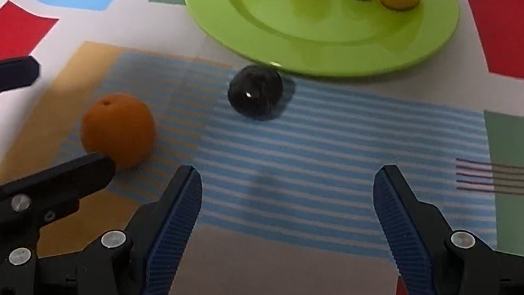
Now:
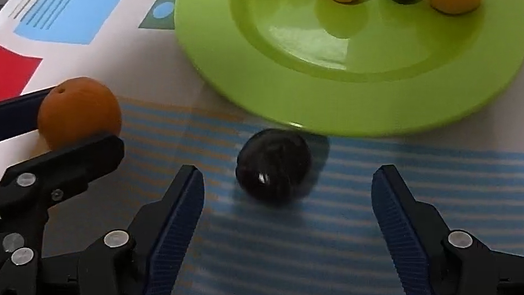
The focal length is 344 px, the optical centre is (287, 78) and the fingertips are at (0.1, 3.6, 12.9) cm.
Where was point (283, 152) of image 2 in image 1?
[265, 78]
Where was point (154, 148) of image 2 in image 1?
[155, 91]
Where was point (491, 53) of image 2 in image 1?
[423, 34]
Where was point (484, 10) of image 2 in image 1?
[422, 7]
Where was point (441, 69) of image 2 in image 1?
[382, 42]
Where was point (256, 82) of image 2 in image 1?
[245, 41]
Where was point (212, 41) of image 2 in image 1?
[212, 13]
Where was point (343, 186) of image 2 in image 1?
[306, 115]
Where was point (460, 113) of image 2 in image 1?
[393, 67]
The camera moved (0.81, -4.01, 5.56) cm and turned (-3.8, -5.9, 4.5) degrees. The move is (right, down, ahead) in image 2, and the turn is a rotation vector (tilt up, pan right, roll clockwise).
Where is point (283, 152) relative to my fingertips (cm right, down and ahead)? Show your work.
In image 1: (265, 78)
Lens distortion: small
Without the rotation = (265, 78) rotated by (3.8, 5.9, -4.5) degrees = (300, 56)
Shift in y = 56 - 152 = -96 px
Pixels from centre = 56 - 78 = -22 px
Depth = (focal length * move down - pixels from centre * move ahead) / shift = (344 * (-4.01) - (-22) * 5.56) / (-96) = (-1379.44 - (-122.32)) / (-96) = -1257.12 / (-96) = 13.1 cm
Right of the camera = (x - centre x) * depth / focal length = (283 - 287) * 13.1 / 344 = -0.2 cm
Down from the camera = (y - centre y) * depth / focal length = (152 - 78) * 13.1 / 344 = 2.8 cm
From the fingertips = (right, down, depth) - fingertips = (-0.2, 2.8, 13.1) - (0.1, 3.6, 12.9) = (-0.3, -0.8, 0.2) cm
Is that point where the fingertips would close? yes
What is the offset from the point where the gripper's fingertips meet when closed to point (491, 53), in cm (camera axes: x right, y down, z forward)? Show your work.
In image 1: (423, 34)
Lens distortion: large, but it has little effect on this depth
Without the rotation = (423, 34) rotated by (3.8, 5.9, -4.5) degrees = (463, -5)
Shift in y = -5 - 53 = -58 px
Pixels from centre = -5 - 78 = -83 px
Depth = (focal length * move down - pixels from centre * move ahead) / shift = (344 * (-4.01) - (-83) * 5.56) / (-58) = (-1379.44 - (-461.48)) / (-58) = -917.96 / (-58) = 15.8 cm
Right of the camera ~ 10.7 cm
Down from the camera ~ -1.3 cm
From the fingertips = (right, down, depth) - fingertips = (10.7, -1.3, 15.8) - (0.1, 3.6, 12.9) = (10.6, -4.9, 2.9) cm
Is that point where the fingertips would close? no
